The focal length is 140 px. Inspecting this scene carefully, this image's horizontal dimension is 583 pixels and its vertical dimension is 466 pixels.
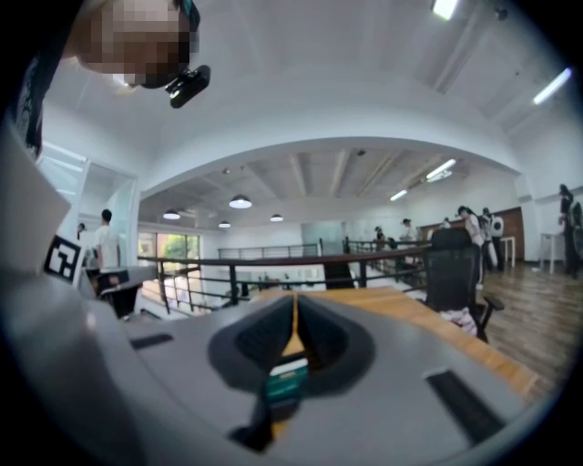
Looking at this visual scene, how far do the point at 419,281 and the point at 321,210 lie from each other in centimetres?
456.5

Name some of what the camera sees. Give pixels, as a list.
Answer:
- black office chair (453,265)

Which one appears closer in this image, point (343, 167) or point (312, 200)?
point (343, 167)

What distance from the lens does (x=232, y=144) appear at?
1377 mm

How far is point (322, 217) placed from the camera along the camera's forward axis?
6023 mm

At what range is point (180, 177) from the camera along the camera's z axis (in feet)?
5.086

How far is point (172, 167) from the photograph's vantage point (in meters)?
1.552

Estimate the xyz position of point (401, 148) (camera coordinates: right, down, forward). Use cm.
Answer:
(125.6, -96.7, 123.7)

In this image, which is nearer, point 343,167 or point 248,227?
point 343,167

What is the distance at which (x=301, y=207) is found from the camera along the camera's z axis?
20.441 ft

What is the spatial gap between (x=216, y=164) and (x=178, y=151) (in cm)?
93.8

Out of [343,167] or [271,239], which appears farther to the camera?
[271,239]

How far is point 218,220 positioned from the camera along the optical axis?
637.9cm

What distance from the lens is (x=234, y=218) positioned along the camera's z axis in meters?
6.450

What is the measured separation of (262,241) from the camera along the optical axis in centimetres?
620.7

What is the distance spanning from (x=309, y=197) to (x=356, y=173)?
240.1cm

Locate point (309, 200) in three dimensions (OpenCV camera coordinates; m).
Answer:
(0.660, -1.377, 6.216)

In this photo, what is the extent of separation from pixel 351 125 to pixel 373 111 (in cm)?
41.8
